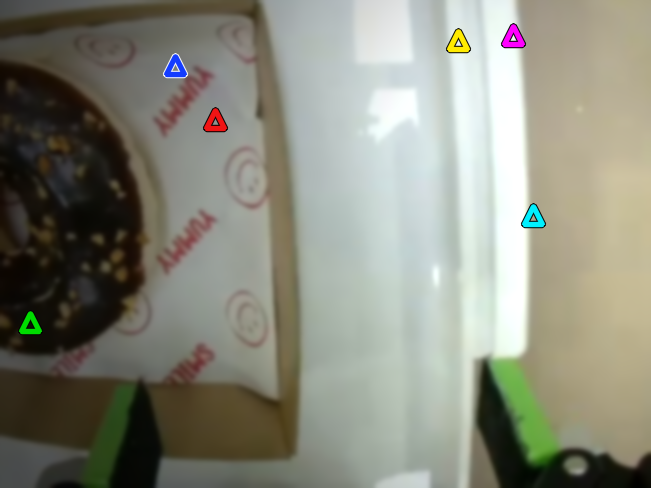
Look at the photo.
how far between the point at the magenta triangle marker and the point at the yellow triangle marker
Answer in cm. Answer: About 1.5 cm.
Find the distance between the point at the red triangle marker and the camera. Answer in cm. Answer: About 17.5 cm.
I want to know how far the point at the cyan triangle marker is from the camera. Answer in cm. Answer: About 18.6 cm.
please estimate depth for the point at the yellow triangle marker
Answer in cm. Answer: About 14.9 cm.
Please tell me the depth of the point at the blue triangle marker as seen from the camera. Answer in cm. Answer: About 17.0 cm.
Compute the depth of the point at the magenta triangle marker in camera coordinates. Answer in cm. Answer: About 14.6 cm.
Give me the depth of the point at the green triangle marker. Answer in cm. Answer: About 16.2 cm.
